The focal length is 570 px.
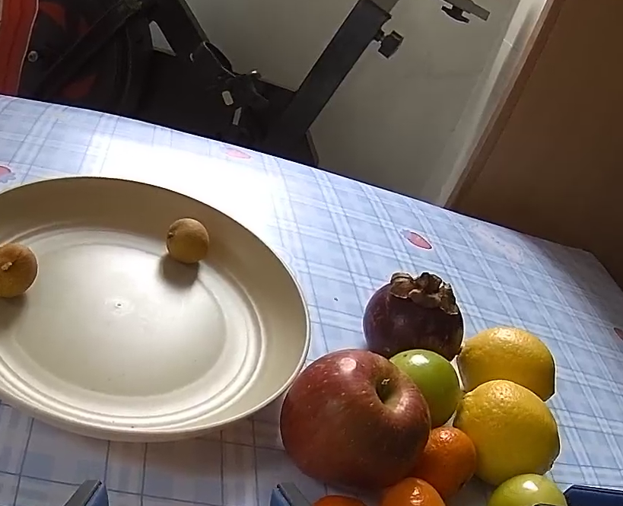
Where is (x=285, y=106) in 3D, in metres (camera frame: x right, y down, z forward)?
(-0.042, -0.289, 1.099)

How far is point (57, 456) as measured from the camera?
205 mm

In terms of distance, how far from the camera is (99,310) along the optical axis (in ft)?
0.91

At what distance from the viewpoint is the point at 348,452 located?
0.22m

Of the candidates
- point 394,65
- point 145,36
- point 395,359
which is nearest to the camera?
point 395,359

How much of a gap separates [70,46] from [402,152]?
2.600 ft

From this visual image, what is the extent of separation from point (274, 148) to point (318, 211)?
67.9cm

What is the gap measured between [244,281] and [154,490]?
15.1 centimetres

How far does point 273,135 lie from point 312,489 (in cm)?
93.7

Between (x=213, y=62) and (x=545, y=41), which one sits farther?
(x=213, y=62)

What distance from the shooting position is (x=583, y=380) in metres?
0.44

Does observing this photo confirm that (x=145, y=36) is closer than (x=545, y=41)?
No

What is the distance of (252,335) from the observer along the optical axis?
0.31m

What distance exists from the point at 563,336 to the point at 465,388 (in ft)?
0.66

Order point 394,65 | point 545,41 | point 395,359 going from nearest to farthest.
point 395,359, point 545,41, point 394,65

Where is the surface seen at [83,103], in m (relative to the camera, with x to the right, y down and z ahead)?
(-0.482, -0.348, 1.160)

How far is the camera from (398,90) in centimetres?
130.0

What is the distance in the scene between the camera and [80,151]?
1.369 ft

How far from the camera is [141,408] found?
0.783 feet

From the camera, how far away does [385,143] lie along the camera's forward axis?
53.72 inches

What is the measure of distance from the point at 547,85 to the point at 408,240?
1.133 ft

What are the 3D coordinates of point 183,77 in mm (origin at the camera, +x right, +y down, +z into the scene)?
(-245, -367, 1118)

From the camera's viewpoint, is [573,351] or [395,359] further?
[573,351]
